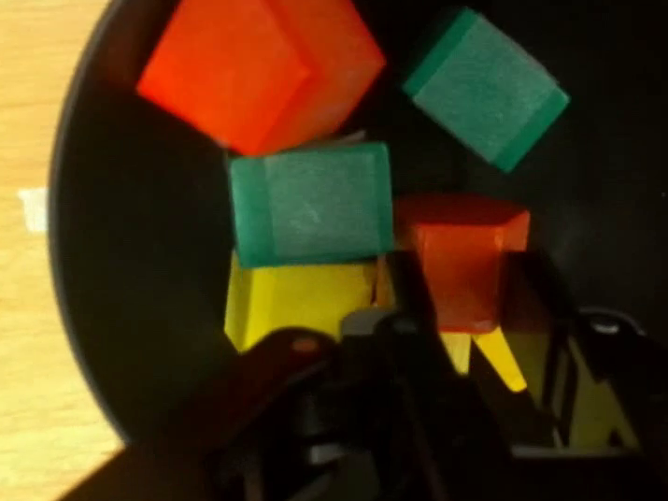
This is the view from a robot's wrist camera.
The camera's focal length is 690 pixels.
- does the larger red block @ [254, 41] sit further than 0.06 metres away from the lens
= yep
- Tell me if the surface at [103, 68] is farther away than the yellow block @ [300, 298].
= nope
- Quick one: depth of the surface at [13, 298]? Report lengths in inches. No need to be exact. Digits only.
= 8
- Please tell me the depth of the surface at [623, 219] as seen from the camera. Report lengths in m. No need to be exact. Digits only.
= 0.19
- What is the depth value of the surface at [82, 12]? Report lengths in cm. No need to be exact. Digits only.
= 19
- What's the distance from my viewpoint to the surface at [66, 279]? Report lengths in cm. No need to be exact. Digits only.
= 15
